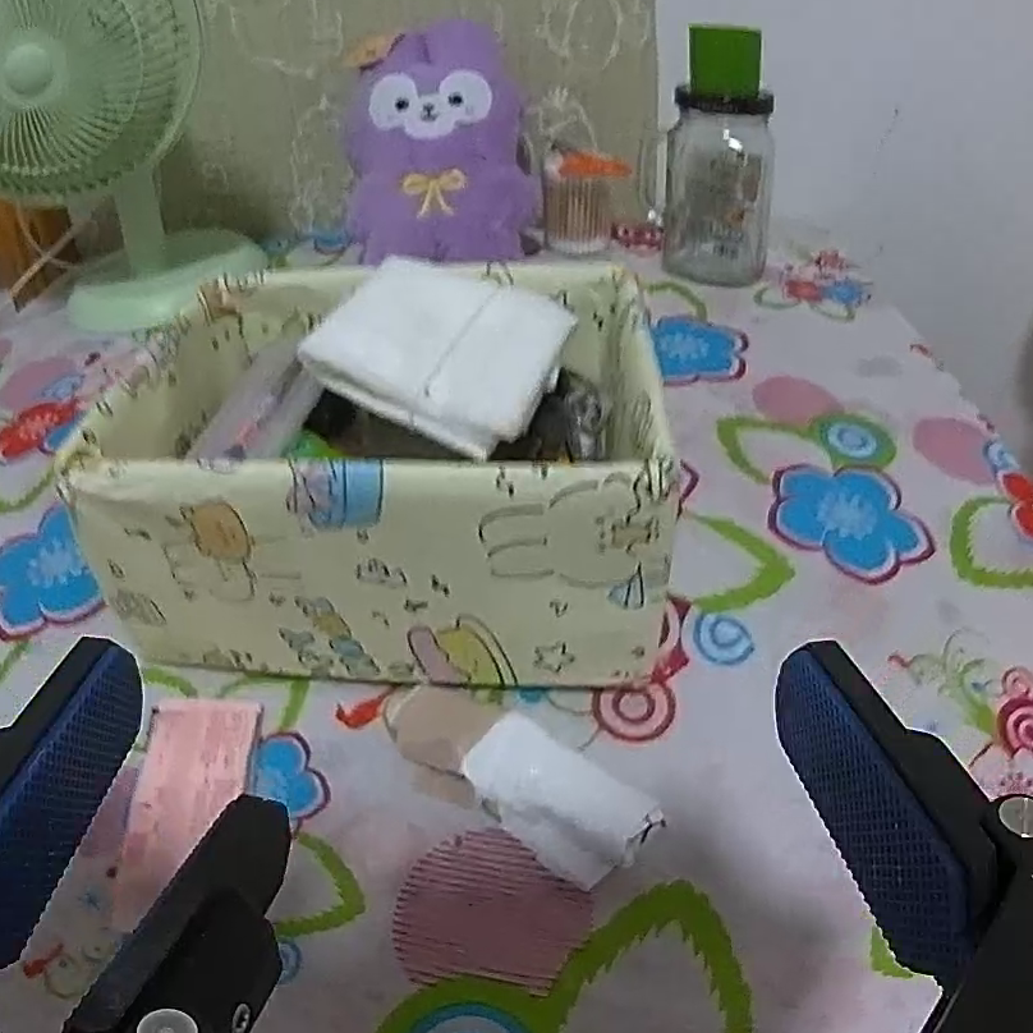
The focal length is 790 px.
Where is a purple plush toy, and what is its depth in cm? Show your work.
Pixel: (436, 151)
Opposite edges: (345, 142), (521, 139)
Apparent span = sqrt((521 - 345)^2 + (142 - 139)^2) = 176 px
Actual span ≈ 13.1 cm
Distance from the camera = focal length * actual span / apparent span = 790 * 13.1 / 176 = 58.8 cm
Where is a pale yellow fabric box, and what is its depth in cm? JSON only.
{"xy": [372, 560], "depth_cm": 23.2}
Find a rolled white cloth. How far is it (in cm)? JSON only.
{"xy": [566, 797], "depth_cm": 21.1}
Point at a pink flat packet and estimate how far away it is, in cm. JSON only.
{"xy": [193, 777], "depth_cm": 23.0}
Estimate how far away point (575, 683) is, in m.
0.256
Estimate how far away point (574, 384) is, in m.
0.325
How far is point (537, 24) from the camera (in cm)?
58.7
